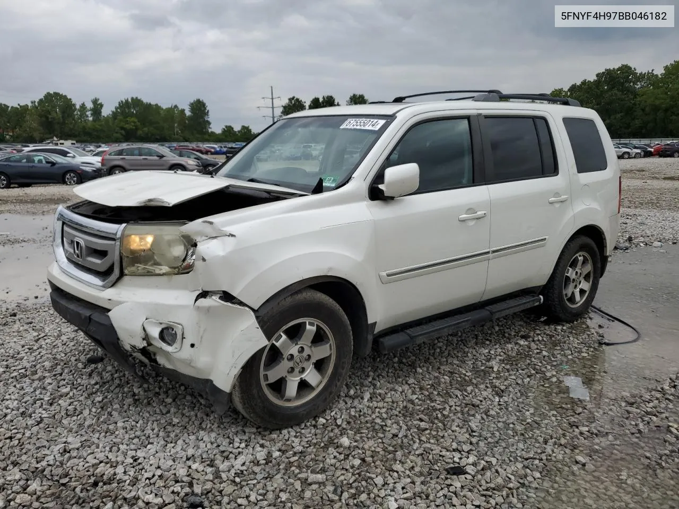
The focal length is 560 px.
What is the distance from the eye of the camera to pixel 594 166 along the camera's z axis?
17.0ft

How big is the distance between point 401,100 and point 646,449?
336 centimetres

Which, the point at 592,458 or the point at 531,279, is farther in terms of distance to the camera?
the point at 531,279

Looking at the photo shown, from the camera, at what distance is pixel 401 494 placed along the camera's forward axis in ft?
9.21

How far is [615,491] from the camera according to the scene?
2.84 metres

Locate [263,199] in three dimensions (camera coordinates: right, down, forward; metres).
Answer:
(-0.48, -0.35, 3.53)

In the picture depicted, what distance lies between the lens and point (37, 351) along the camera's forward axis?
4.46 metres

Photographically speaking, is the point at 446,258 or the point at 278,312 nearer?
the point at 278,312

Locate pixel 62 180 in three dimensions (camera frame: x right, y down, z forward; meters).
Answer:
(-10.62, -2.86, 21.48)

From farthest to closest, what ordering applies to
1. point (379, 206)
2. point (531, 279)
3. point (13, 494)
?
point (531, 279)
point (379, 206)
point (13, 494)

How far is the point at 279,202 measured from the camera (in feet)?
10.6

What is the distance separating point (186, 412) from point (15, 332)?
234 cm

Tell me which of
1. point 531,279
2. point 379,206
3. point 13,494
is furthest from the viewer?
point 531,279

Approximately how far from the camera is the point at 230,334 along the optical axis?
2.95 m

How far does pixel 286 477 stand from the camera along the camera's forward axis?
116 inches

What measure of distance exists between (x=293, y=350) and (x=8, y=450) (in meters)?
1.67

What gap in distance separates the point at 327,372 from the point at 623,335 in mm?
3077

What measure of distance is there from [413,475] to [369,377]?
1.18 meters

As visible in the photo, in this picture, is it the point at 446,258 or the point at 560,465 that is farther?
the point at 446,258

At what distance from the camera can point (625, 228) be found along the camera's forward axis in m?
10.7

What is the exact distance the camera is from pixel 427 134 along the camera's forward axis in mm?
3961

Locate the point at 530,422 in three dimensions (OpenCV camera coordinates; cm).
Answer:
(119, 105, 349)

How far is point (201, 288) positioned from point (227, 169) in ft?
6.05
